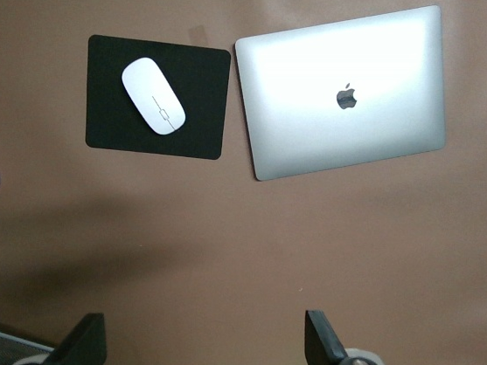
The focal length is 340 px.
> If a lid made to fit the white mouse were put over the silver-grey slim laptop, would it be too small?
Yes
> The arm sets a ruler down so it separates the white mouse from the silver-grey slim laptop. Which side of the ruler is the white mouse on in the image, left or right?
Left
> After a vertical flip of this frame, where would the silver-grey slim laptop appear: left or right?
Right
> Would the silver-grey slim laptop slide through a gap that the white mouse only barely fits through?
No
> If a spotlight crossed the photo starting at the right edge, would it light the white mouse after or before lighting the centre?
After
